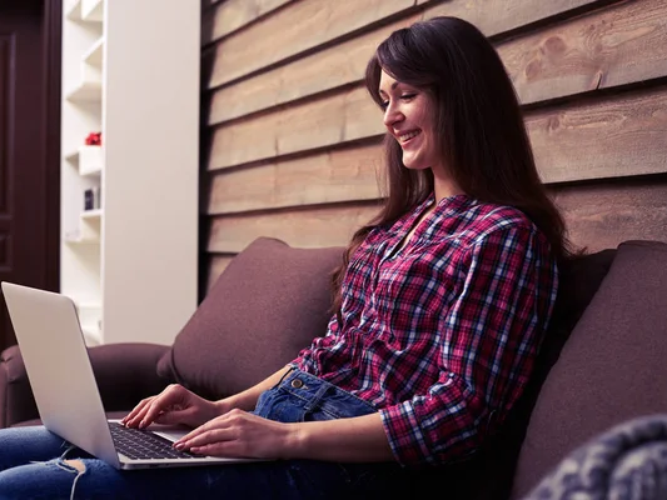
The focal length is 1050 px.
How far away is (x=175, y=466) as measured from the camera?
1450 millimetres

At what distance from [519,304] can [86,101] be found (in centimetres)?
379

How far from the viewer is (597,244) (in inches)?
77.4

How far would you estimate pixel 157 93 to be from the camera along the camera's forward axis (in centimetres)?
396

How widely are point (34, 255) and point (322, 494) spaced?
163 inches

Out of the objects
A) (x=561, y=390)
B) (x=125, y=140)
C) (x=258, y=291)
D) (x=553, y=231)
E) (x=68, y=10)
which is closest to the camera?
(x=561, y=390)

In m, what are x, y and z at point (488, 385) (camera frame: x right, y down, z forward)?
(0.23, 0.20, 1.54)

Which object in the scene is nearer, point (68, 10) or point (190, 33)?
point (190, 33)

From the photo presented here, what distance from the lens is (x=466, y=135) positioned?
1761 mm

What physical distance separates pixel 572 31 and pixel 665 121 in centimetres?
32

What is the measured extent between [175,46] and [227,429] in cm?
274

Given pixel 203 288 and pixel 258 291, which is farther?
pixel 203 288

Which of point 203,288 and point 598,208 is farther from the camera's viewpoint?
point 203,288

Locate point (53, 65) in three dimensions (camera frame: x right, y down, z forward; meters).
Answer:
(-1.34, -0.88, 4.98)

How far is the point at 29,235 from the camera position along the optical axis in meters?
5.35

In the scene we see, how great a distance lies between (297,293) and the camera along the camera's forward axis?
95.5 inches

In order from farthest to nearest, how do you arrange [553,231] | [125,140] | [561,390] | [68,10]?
[68,10] > [125,140] > [553,231] > [561,390]

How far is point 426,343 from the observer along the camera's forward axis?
1.63 meters

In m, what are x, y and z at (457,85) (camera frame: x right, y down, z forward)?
(0.21, -0.28, 1.75)

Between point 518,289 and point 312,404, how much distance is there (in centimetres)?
38

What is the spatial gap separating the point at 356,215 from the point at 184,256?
49.0 inches

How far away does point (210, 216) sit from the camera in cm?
409

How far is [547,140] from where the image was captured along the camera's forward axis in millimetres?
2115
